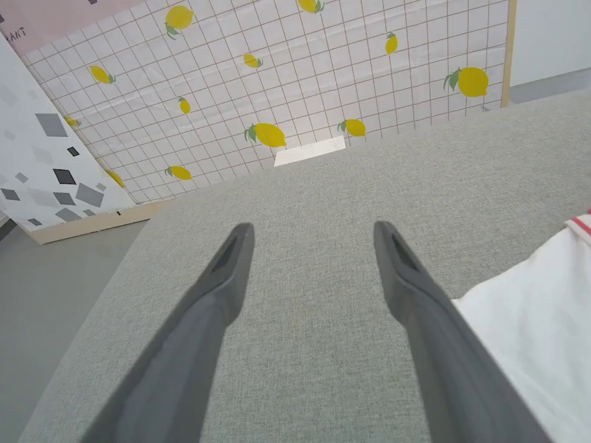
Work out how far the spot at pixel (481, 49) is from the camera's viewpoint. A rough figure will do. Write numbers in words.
seven hundred forty-two millimetres
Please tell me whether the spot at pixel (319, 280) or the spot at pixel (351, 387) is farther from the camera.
the spot at pixel (319, 280)
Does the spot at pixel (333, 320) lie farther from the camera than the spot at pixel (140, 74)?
no
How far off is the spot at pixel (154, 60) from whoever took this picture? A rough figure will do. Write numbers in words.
seven hundred eighty-six millimetres
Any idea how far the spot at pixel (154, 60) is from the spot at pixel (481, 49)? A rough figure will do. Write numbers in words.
eight hundred sixty-six millimetres
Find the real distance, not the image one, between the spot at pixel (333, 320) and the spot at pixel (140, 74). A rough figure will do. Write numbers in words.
eight hundred ninety-one millimetres
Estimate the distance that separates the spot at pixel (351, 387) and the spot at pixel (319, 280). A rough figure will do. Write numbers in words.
eighty-three millimetres
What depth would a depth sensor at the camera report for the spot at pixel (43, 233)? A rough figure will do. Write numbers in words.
one thousand two hundred seventy-two millimetres
